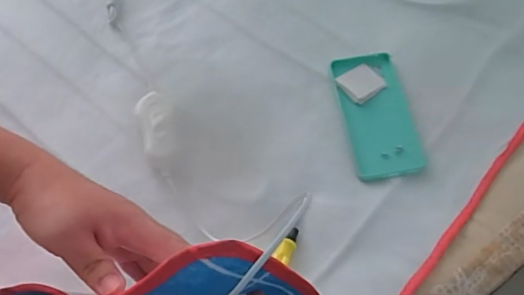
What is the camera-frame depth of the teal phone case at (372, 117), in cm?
56.1
